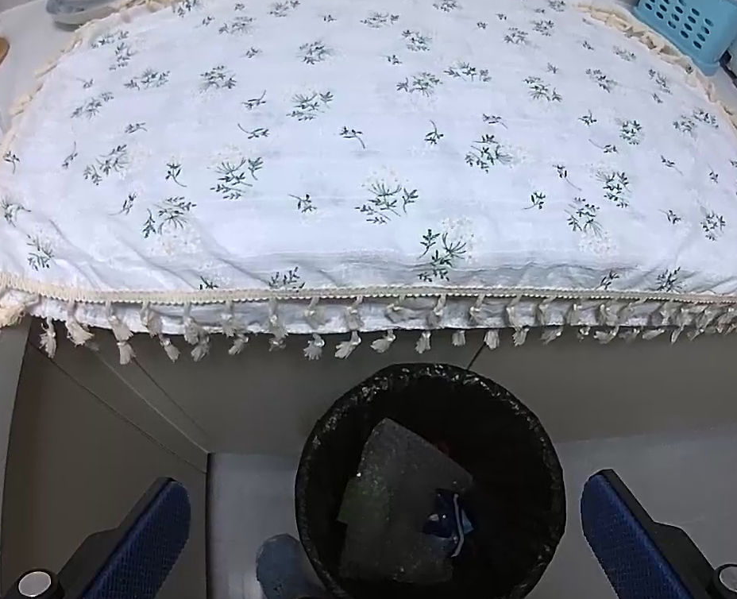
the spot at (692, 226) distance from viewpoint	37 cm.
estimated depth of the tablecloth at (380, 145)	38 cm.
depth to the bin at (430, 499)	59 cm.
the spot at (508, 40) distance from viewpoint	49 cm.
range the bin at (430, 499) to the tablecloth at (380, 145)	44 cm.
